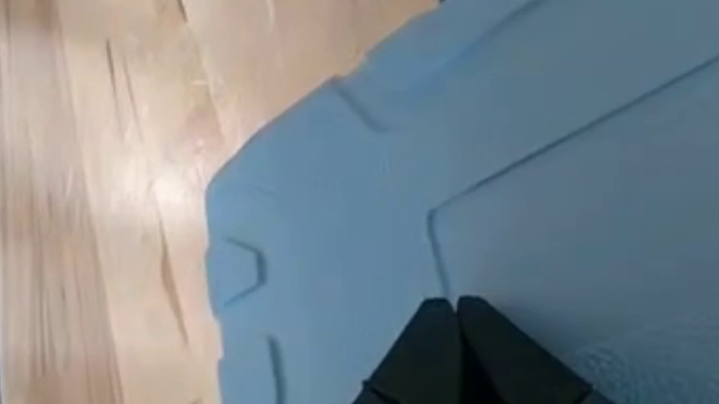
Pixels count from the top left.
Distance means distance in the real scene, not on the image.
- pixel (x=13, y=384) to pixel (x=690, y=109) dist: 32.8 centimeters
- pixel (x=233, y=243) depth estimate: 16.3 centimeters
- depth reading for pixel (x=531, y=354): 8.1 centimeters
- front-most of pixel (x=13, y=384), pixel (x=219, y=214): pixel (x=219, y=214)
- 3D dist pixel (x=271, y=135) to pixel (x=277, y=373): 5.4 centimeters
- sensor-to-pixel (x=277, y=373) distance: 14.4 centimeters
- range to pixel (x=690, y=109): 9.3 centimeters
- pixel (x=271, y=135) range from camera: 16.0 centimeters
